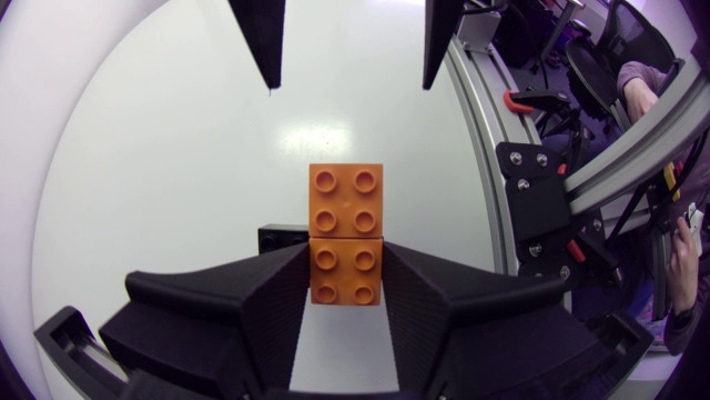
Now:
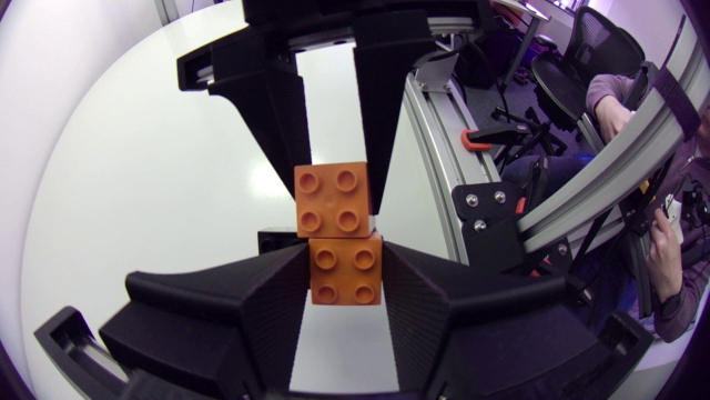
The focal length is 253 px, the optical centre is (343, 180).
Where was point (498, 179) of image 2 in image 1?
[539, 143]
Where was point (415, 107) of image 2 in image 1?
[457, 63]
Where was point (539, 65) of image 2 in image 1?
[573, 49]
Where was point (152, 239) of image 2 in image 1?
[173, 186]
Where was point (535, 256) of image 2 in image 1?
[579, 219]
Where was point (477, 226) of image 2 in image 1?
[521, 184]
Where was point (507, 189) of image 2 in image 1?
[549, 153]
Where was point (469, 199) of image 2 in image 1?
[513, 157]
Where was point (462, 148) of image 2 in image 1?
[504, 107]
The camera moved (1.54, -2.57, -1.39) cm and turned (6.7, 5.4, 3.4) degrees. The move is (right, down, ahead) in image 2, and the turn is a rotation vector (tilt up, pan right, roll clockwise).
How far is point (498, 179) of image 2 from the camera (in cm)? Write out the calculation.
Match in image 1: (539, 143)
Lens distortion: too large to triangulate
Depth ≈ 25.5 cm
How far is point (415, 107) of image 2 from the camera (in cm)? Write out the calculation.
Match in image 1: (457, 63)
Lens distortion: too large to triangulate
Depth ≈ 32.0 cm
